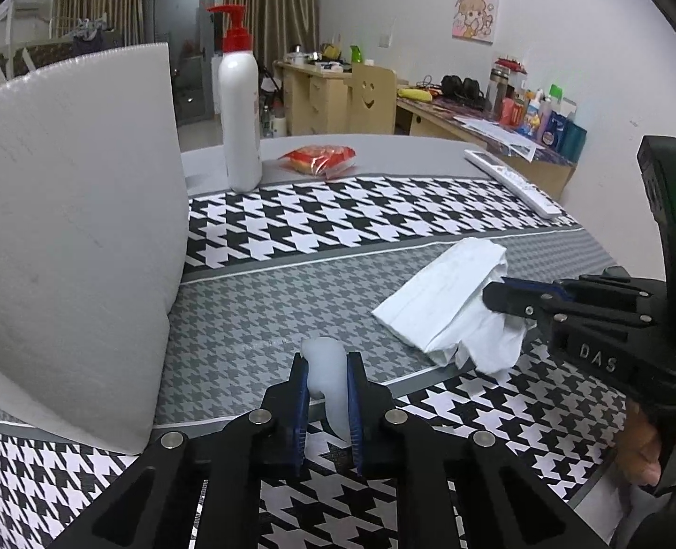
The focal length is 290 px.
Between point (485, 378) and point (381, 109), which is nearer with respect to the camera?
point (485, 378)

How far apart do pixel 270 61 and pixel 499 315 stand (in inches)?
147.95

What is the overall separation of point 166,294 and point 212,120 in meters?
3.821

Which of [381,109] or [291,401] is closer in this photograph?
[291,401]

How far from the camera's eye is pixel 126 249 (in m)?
0.107

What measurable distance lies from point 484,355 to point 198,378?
0.163 meters

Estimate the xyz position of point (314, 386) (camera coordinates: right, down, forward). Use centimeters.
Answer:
(-0.9, 4.1, 10.0)

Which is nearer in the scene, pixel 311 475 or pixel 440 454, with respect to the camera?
pixel 440 454

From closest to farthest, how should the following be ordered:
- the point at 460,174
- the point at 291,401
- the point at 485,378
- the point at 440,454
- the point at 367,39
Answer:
1. the point at 440,454
2. the point at 291,401
3. the point at 485,378
4. the point at 460,174
5. the point at 367,39

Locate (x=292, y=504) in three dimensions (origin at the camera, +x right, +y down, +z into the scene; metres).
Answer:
(-0.020, 0.104, 0.100)

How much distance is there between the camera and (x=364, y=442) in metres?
0.065

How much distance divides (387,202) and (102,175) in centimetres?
25.4

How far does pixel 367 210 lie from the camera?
0.273m

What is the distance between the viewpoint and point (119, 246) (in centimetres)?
10.0

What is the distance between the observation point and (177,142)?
0.159 m

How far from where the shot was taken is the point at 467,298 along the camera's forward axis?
166 millimetres

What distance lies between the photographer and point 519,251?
0.254 m

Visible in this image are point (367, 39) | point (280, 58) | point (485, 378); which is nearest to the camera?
point (485, 378)

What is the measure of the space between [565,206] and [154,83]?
126.4cm

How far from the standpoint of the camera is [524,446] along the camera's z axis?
121 mm

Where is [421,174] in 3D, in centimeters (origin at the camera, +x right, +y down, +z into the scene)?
(10.9, -13.1, 35.2)

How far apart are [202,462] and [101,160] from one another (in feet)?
0.370

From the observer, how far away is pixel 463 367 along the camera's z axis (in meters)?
0.160
